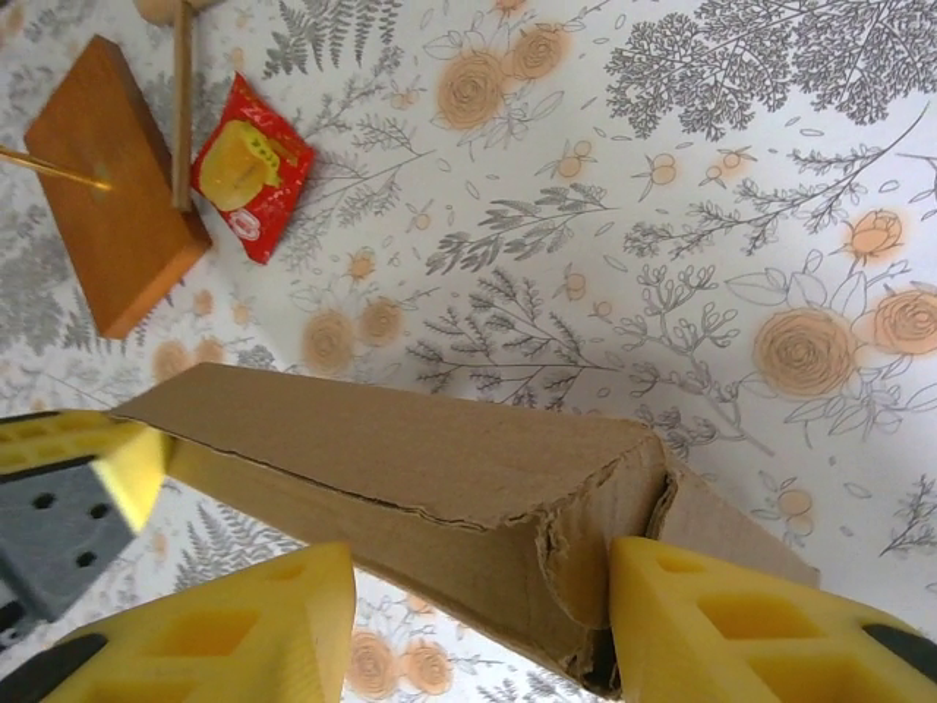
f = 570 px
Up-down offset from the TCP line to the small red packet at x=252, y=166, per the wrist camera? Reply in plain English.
Aligning the fingers with the small red packet at x=252, y=166, as seen in the wrist camera, takes a vertical move of 24 mm up.
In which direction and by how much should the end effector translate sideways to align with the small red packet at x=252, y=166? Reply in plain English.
The lateral shift required before the jaws line up with the small red packet at x=252, y=166 is 143 mm to the left.
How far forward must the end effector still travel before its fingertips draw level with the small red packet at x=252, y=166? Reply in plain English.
Counting only the direction the gripper points, the small red packet at x=252, y=166 is ahead of the jaw tips by 322 mm.
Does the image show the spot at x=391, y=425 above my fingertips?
Yes.
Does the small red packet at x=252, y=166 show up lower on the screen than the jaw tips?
No.
